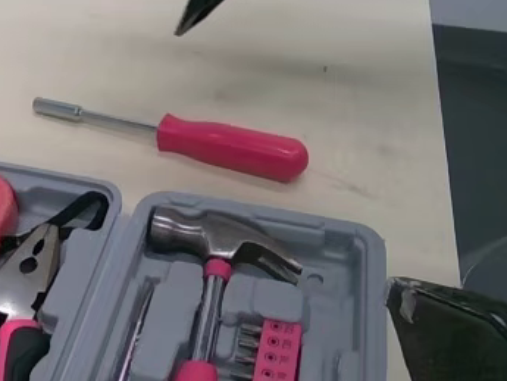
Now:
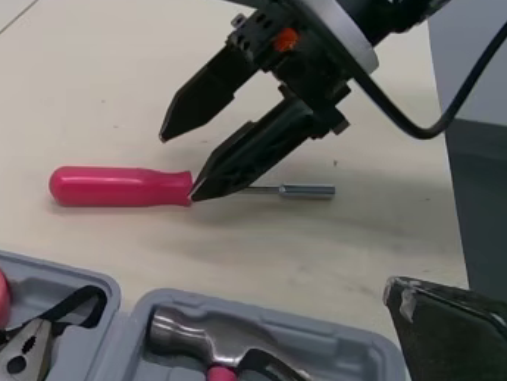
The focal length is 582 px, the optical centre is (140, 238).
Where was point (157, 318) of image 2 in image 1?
[157, 218]
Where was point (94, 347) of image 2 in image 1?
[99, 249]
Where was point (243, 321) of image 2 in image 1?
[236, 218]
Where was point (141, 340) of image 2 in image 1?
[143, 238]
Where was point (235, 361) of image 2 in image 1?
[230, 254]
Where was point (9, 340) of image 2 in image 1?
[20, 244]
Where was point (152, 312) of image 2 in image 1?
[151, 213]
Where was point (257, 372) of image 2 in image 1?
[250, 264]
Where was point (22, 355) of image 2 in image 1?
[33, 256]
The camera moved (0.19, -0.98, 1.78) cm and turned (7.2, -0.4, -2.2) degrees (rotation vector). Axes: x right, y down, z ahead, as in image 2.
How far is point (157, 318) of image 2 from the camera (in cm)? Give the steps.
Match in image 1: (157, 218)
Lens distortion: small
Corrected for the turn = (157, 218) rotated by (-7.2, 0.4, 2.2) degrees = (160, 292)
Shift in y = 292 - 318 = -26 px
Pixels from centre = 292 - 238 = 54 px
Depth = (focal length · move down - pixels from centre · move ahead) / shift = (582 · (-0.98) - 54 · 1.78) / (-26) = (-570.36 - 96.12) / (-26) = -666.48 / (-26) = 25.6 cm
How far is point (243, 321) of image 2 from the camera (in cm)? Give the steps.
Match in image 1: (236, 218)
Lens distortion: small
Corrected for the turn = (236, 218) rotated by (-7.2, 0.4, 2.2) degrees = (240, 295)
Shift in y = 295 - 321 = -26 px
Pixels from centre = 295 - 238 = 57 px
Depth = (focal length · move down - pixels from centre · move ahead) / shift = (582 · (-0.98) - 57 · 1.78) / (-26) = (-570.36 - 101.46) / (-26) = -671.82 / (-26) = 25.8 cm
